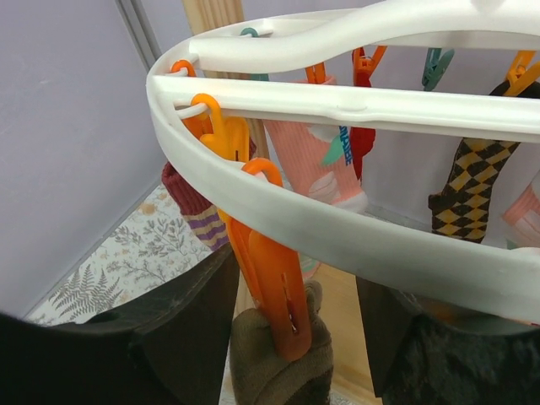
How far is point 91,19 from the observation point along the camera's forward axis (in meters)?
0.611

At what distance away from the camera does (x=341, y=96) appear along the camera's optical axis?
14.8 cm

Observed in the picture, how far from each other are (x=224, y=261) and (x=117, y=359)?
0.069 metres

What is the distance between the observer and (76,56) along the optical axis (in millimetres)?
614

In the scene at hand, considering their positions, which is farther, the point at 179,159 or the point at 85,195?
the point at 85,195

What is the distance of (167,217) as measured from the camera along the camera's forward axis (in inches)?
29.34

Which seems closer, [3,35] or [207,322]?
[207,322]

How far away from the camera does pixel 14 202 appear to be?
620 mm

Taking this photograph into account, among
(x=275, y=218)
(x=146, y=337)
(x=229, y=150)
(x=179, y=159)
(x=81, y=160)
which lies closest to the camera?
(x=146, y=337)

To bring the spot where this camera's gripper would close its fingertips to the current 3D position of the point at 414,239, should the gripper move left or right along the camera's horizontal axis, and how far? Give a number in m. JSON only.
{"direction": "right", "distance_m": 0.025}

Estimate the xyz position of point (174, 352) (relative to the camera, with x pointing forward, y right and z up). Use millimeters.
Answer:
(76, -20, -31)

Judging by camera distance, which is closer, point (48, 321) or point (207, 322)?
point (207, 322)

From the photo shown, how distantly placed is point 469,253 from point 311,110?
0.294ft

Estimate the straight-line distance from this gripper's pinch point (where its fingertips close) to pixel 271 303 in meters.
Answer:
0.023

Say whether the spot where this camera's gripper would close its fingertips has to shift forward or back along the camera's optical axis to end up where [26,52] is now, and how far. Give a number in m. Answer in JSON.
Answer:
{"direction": "forward", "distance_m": 0.407}

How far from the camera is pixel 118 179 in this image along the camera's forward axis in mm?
774

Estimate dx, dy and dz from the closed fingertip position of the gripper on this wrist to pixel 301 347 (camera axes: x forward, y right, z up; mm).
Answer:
(12, 3, -44)

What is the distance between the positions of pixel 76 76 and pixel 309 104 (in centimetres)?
60.4

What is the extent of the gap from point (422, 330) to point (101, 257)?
2.399 ft

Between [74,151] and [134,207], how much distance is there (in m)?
0.160

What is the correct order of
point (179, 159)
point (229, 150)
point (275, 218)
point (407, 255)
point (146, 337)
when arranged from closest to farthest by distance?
point (146, 337) → point (407, 255) → point (275, 218) → point (179, 159) → point (229, 150)

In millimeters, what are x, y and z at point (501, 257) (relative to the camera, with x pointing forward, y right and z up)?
(82, 55, -13)

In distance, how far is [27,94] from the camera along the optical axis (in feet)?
1.892

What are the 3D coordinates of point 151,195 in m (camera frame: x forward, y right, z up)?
(0.788, -0.247, 0.015)

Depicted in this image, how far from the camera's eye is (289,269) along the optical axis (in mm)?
138

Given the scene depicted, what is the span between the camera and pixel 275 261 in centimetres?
13.4
